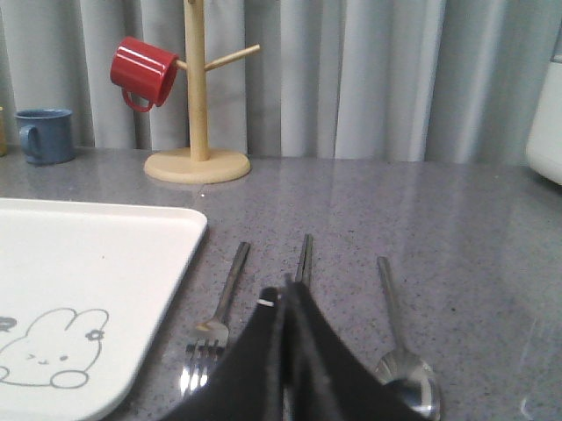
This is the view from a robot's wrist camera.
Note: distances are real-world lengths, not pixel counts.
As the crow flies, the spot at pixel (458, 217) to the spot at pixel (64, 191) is 46.1 centimetres.
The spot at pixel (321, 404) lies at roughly 6.4 centimetres from the camera.
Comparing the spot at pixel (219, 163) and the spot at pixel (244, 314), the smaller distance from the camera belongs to the spot at pixel (244, 314).
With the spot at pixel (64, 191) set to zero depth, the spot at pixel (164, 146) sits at 19.5 centimetres.
